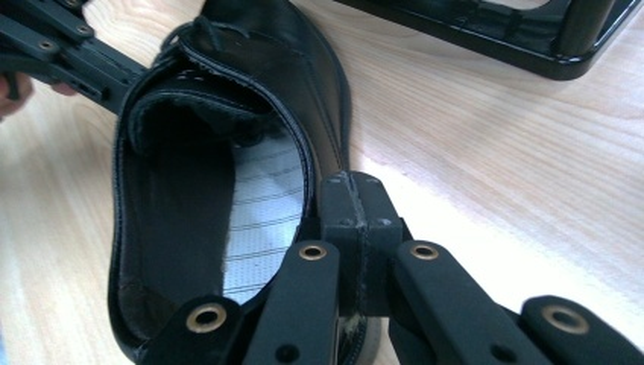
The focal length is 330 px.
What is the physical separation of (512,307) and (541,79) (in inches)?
4.98

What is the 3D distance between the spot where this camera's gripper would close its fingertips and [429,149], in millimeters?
95

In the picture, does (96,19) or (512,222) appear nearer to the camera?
(512,222)

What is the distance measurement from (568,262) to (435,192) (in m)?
0.065

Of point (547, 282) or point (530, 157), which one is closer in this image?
point (547, 282)

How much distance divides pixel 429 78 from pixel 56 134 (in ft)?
1.115

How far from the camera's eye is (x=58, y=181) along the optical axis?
28.1 cm

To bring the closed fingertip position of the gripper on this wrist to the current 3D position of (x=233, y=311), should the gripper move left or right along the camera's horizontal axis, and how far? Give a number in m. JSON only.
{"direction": "left", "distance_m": 0.024}

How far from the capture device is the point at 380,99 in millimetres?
213

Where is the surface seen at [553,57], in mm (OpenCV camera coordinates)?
(125, -67, 175)

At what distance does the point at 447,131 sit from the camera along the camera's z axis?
0.617 feet

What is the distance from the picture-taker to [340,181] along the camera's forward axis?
106mm

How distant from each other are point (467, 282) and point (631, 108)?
17.0 cm

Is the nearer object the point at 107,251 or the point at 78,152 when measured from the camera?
the point at 107,251

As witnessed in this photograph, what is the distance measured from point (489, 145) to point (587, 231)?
0.059 m

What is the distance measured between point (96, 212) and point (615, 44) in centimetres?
35.4

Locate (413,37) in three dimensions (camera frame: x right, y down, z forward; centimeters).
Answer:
(6.5, -10.1, 22.7)

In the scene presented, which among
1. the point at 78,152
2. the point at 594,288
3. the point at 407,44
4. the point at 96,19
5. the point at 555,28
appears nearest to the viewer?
the point at 594,288

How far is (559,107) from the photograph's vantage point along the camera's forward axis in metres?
0.174

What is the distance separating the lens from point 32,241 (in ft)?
0.850

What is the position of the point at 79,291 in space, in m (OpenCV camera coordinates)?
(-0.164, 0.073, 0.222)

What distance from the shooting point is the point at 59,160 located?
0.294m

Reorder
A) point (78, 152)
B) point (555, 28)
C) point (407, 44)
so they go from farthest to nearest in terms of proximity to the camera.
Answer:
point (78, 152)
point (407, 44)
point (555, 28)

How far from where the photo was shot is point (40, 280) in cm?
23.8

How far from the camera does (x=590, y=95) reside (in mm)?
172

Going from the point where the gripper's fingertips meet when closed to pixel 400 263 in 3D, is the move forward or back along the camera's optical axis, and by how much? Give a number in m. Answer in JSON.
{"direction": "back", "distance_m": 0.042}

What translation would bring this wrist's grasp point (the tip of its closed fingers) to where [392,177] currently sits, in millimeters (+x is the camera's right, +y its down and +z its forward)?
(32, -12, 74)
